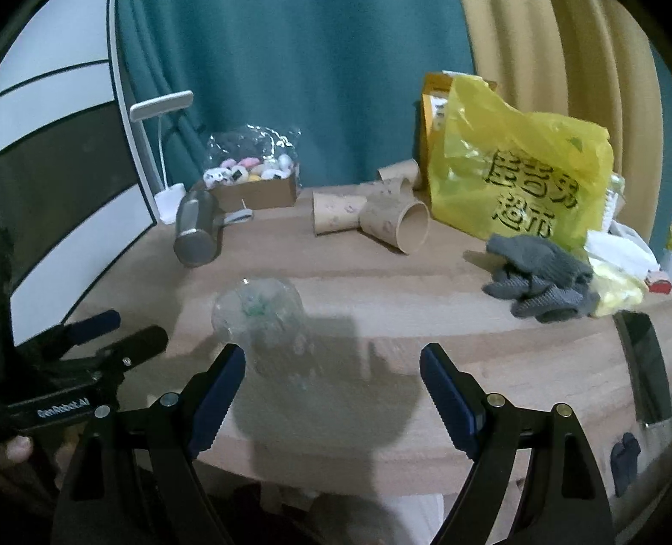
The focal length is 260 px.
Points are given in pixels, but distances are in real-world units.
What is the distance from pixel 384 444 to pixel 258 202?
0.49 meters

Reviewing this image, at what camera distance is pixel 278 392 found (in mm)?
211

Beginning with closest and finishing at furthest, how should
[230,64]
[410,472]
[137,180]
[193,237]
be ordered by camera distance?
1. [410,472]
2. [193,237]
3. [230,64]
4. [137,180]

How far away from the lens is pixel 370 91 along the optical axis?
17.51 inches

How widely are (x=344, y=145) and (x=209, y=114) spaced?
34.6 centimetres

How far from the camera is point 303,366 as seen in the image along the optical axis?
0.23 meters

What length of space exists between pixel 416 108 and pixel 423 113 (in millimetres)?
37

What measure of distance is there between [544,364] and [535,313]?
5.5cm

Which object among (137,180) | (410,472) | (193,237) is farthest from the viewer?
(137,180)

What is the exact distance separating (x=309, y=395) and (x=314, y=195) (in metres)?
0.28

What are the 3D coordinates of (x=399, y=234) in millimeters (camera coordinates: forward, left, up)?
(348, -86, 52)

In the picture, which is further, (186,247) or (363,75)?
(363,75)

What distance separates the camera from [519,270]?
0.25 metres

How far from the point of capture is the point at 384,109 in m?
0.46

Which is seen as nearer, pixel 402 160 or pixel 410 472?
pixel 410 472

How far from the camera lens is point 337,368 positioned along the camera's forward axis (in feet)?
0.74

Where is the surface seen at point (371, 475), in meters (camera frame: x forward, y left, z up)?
(0.147, -0.026, -0.147)

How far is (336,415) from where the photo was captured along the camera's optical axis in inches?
7.52

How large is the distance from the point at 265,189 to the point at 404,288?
1.171 ft

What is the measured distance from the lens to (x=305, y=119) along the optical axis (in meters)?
0.53

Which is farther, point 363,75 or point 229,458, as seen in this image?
point 363,75

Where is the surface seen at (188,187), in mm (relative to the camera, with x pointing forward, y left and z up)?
(607, 399, 232)

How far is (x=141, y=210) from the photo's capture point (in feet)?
1.74
